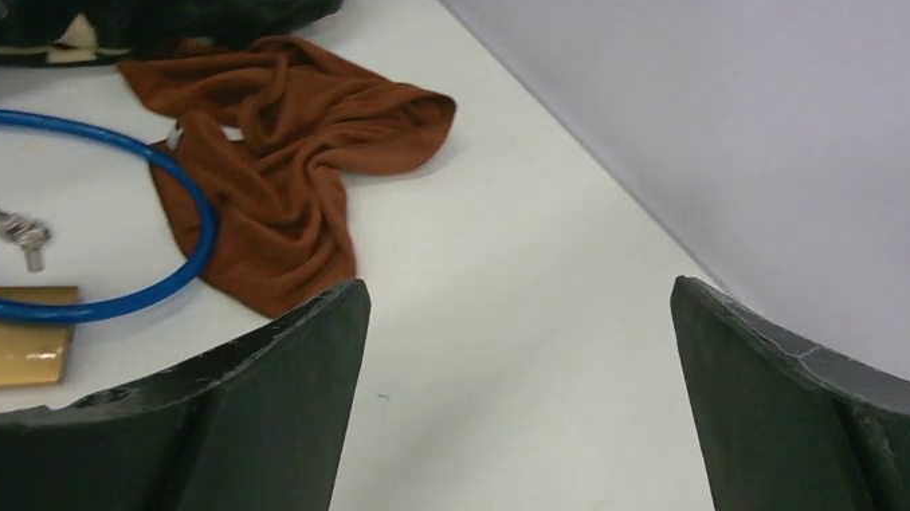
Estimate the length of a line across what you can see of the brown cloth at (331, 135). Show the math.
Actual size ≈ 23.1 cm
Opposite edges: (201, 188), (436, 94)
Apparent size = √((436 - 201)² + (188 - 94)²) = 253 px
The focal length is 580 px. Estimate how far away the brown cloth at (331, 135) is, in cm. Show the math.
Depth = focal length · actual size / apparent size = 580 · 23.1 / 253 = 53.0 cm
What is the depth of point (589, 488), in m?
0.459
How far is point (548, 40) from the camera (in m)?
0.743
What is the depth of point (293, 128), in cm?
52.6
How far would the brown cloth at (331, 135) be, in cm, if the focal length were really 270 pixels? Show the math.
Depth = focal length · actual size / apparent size = 270 · 23.1 / 253 = 24.7 cm
